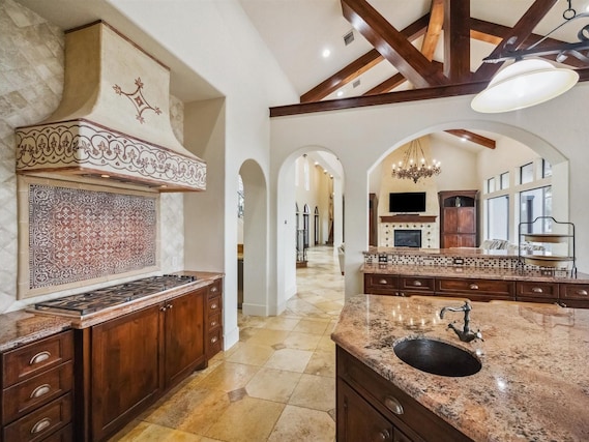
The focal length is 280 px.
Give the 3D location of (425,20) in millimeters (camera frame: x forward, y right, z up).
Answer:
(4933, 2391, 3631)

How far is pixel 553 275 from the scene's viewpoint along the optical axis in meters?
3.12

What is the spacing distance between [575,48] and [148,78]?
3070mm

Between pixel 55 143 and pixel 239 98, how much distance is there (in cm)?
225

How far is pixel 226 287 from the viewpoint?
3.34m

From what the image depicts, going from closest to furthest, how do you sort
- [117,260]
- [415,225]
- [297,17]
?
1. [117,260]
2. [297,17]
3. [415,225]

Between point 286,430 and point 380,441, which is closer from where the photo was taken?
point 380,441

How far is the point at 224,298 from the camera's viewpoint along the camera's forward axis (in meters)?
3.32

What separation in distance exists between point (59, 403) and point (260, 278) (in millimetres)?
2842

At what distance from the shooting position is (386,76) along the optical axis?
6839 millimetres

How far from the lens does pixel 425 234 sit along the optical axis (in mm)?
9075

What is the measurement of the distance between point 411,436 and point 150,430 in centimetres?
195

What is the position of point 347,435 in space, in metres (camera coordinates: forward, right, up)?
(1.42, 0.27, -1.10)

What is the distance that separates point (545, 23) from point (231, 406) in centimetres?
649

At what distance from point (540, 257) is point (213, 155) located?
3901mm

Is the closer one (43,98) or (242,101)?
(43,98)

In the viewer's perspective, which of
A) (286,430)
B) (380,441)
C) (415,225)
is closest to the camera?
(380,441)

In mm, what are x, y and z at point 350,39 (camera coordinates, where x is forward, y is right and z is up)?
(4809, 986, 3147)

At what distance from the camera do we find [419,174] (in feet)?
26.8

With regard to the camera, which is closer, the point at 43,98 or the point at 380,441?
the point at 380,441

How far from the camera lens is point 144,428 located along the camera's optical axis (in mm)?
2100

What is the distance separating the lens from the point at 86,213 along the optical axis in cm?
234

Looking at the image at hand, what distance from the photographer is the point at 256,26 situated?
405cm
